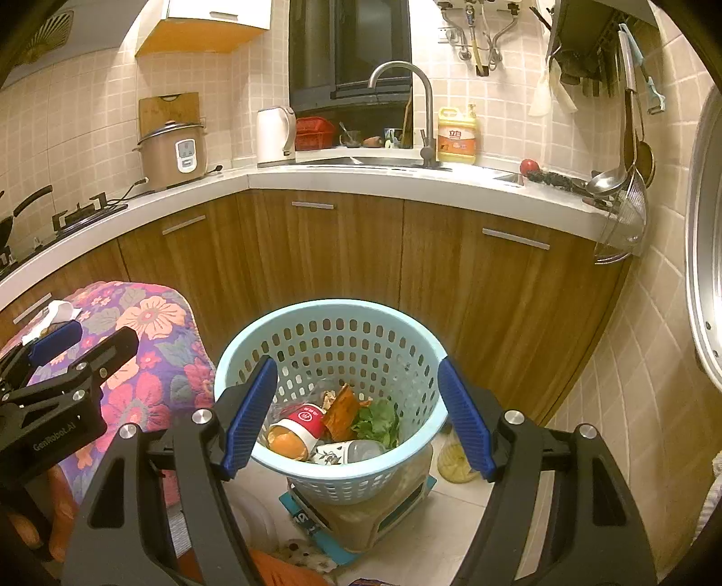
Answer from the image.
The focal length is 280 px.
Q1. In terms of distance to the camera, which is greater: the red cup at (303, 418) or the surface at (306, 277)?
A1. The surface at (306, 277).

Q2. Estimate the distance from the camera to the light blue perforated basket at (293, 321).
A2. ~39.5 cm.

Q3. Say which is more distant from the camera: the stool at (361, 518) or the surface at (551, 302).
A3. The surface at (551, 302).

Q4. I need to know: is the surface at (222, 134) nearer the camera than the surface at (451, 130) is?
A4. Nope.

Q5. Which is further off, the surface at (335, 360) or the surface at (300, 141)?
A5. The surface at (300, 141).

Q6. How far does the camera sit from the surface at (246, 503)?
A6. ~60.3 cm.

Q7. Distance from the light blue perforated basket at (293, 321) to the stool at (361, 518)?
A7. ~33.7 cm.

